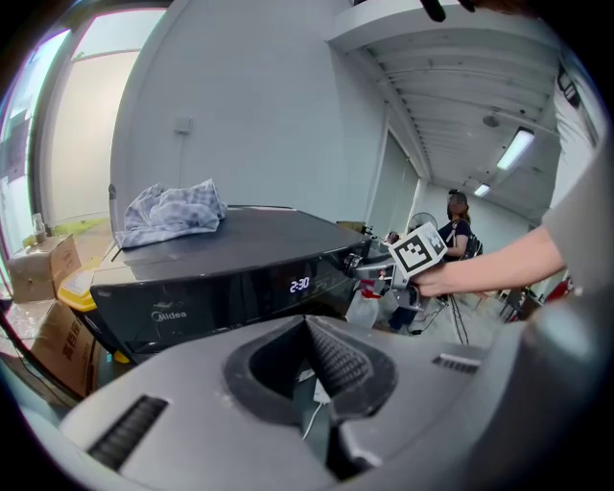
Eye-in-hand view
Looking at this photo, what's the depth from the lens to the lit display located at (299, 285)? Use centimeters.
In camera coordinates, the lit display located at (299, 285) has a depth of 24.8 cm.
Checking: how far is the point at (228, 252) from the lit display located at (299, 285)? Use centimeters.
The real-world distance between the point at (228, 252) and the lit display located at (299, 285) is approximately 12.9 cm.
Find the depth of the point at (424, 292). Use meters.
Looking through the camera, the point at (424, 292) is about 0.228 m away.
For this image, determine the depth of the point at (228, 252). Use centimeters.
The camera sees the point at (228, 252) at a depth of 20.4 cm.
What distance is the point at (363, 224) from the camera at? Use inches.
Along the camera's viewing axis, the point at (363, 224) is 70.2 in out.
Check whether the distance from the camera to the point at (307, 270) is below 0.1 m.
No.
